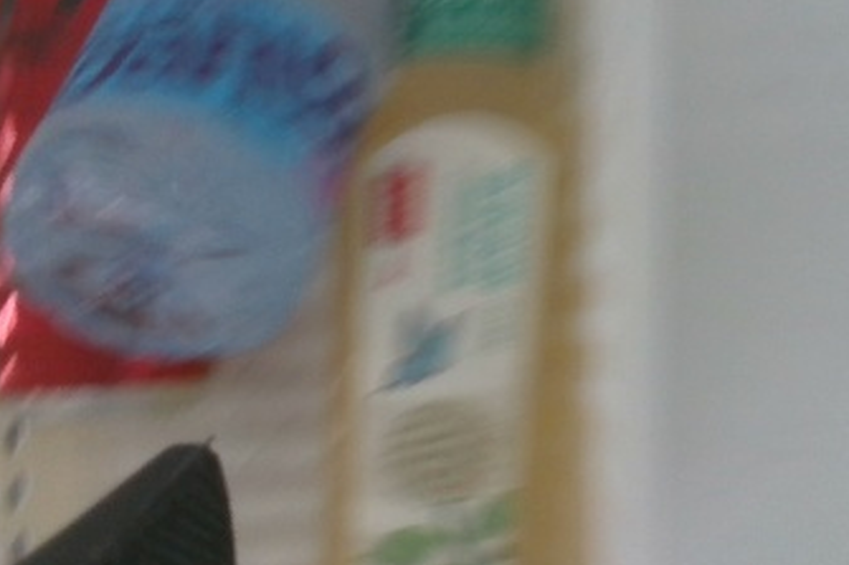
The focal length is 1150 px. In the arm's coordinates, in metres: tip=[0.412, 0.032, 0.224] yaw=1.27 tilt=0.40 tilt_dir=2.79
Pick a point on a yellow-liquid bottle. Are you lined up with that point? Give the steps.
Yellow-liquid bottle: pixel (444, 355)
Going straight down, the gripper lands at: (550, 362)
Error right in the image ≈ -0.026 m
Error up in the image ≈ 0.008 m
Image right, in the arm's axes = (cos(yaw), sin(yaw)) = (cos(1.27), sin(1.27)) = (0.296, 0.955)
Image up, in the arm's axes = (-sin(yaw), cos(yaw)) = (-0.955, 0.296)
Move = error right × image right + error up × image up = -0.026 × (0.296, 0.955) + 0.008 × (-0.955, 0.296) = (-0.015, -0.022) m
Target = tip + move = (0.412, 0.032) + (-0.015, -0.022) = (0.397, 0.010) m
Length of the move = √((-0.015)² + (-0.022)²) = 0.027 m
Lined up (within 0.02 m)? 0.027 ≥ 0.02, so no
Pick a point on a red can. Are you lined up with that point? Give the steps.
Red can: pixel (67, 1)
Going straight down, the gripper lands at: (550, 362)
Error right in the image ≈ -0.119 m
Error up in the image ≈ 0.098 m
Image right, in the arm's axes = (cos(yaw), sin(yaw)) = (cos(1.27), sin(1.27)) = (0.296, 0.955)
Image up, in the arm's axes = (-sin(yaw), cos(yaw)) = (-0.955, 0.296)
Move = error right × image right + error up × image up = -0.119 × (0.296, 0.955) + 0.098 × (-0.955, 0.296) = (-0.129, -0.085) m
Target = tip + move = (0.412, 0.032) + (-0.129, -0.085) = (0.283, -0.053) m
Length of the move = √((-0.129)² + (-0.085)²) = 0.154 m
Lined up (within 0.02 m)? 0.154 ≥ 0.02, so no
